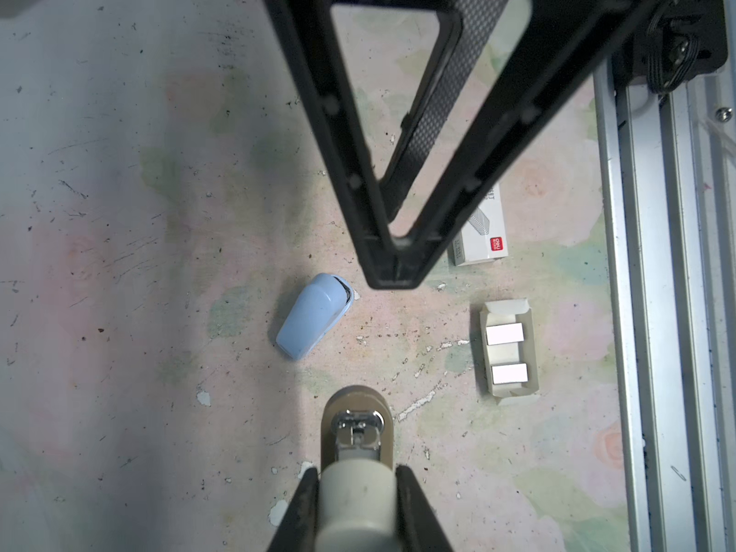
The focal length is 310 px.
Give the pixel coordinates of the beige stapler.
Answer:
(357, 431)

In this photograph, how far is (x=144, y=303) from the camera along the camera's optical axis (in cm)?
23.3

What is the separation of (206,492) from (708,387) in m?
0.37

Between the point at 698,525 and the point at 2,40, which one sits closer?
the point at 698,525

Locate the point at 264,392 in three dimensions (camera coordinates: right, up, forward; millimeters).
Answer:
(-79, -83, 225)

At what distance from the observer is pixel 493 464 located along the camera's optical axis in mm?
219

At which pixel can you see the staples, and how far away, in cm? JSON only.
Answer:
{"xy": [504, 332], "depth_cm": 22.2}

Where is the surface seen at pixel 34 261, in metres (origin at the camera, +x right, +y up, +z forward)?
(-0.266, 0.011, 0.237)

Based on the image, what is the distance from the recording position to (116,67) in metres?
0.25

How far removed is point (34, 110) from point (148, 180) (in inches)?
4.36

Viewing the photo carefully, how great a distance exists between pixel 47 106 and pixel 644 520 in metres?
0.54

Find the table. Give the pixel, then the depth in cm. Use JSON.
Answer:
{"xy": [117, 240], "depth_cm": 23.8}

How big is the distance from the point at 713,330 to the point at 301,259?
0.979ft

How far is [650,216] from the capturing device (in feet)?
0.78

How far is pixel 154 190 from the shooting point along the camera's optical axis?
242 millimetres

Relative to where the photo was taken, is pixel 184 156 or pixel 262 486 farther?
pixel 184 156

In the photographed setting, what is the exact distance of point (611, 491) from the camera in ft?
0.71

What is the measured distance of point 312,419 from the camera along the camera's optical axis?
0.22 meters

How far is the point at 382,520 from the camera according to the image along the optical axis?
0.218 feet
